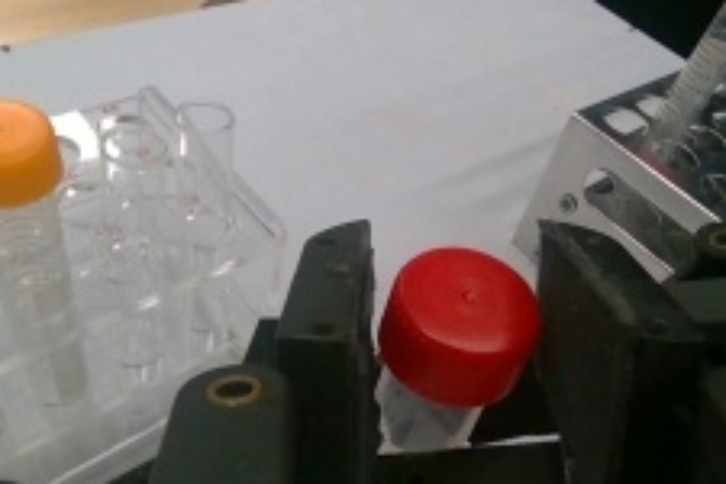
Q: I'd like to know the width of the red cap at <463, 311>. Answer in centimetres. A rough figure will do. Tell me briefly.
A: Approximately 2 centimeters.
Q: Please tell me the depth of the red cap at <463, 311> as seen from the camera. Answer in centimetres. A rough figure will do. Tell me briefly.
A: Approximately 10 centimeters.
